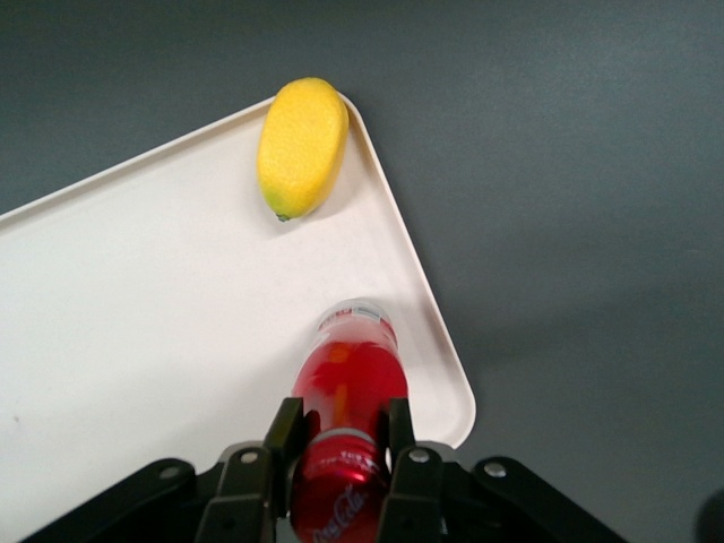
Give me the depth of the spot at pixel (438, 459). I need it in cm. Around 10.5 cm.
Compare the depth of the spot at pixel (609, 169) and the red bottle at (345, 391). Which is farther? The spot at pixel (609, 169).
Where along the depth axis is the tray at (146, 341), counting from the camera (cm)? Around 30.3 cm.
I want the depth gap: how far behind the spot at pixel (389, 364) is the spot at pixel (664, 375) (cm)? Around 12.5 cm.
